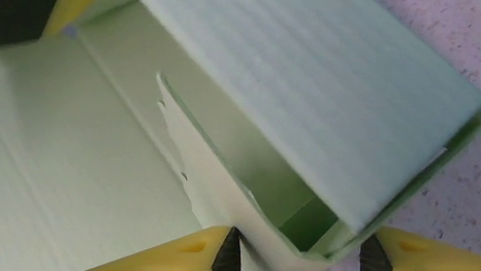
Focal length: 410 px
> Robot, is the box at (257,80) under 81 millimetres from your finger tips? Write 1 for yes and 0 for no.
1
